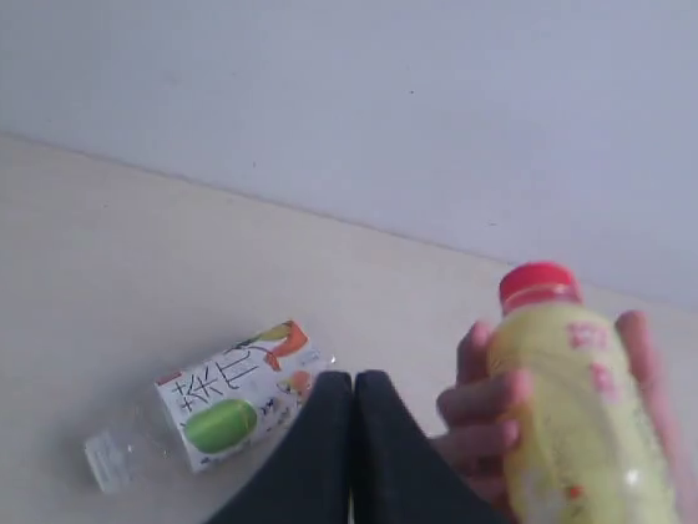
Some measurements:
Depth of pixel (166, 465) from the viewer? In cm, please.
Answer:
The distance between the camera and pixel (166, 465) comes out to 46.3 centimeters.
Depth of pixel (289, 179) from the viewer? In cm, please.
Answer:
The distance between the camera and pixel (289, 179) comes out to 63.4 centimeters.
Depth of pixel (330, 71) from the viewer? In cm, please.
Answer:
The distance between the camera and pixel (330, 71) comes out to 52.2 centimeters.
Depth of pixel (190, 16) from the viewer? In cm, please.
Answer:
The distance between the camera and pixel (190, 16) comes out to 52.9 centimeters.
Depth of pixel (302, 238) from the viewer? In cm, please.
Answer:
The distance between the camera and pixel (302, 238) comes out to 62.9 centimeters.
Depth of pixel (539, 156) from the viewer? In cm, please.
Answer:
The distance between the camera and pixel (539, 156) comes out to 51.7 centimeters.
